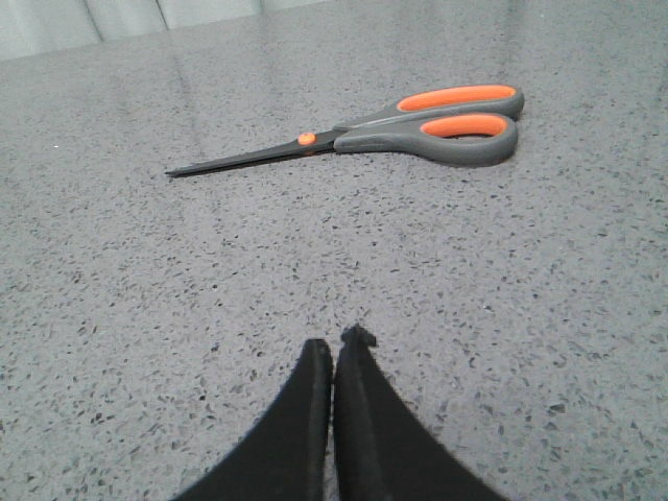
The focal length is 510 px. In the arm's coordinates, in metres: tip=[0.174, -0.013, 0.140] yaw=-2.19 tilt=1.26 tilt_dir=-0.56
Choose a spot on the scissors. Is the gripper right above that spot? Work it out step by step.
Scissors: at (403, 124)
Spot straight below the gripper: (353, 463)
Gap right in the image ≈ 0.034 m
Gap up in the image ≈ 0.185 m
Image right, in the arm's axes = (cos(yaw), sin(yaw)) = (cos(-2.19), sin(-2.19)) = (-0.580, -0.814)
Image up, in the arm's axes = (-sin(yaw), cos(yaw)) = (0.814, -0.580)
Move = gap right * image right + gap up * image up = 0.034 * (-0.580, -0.814) + 0.185 * (0.814, -0.580) = (0.131, -0.135) m
Goal = tip + move = (0.174, -0.013) + (0.131, -0.135) = (0.305, -0.148) m
Length of the move = sqrt(0.131^2 + (-0.135)^2) = 0.188 m
Lined up (within 0.02 m)? 0.188 >= 0.02, so no
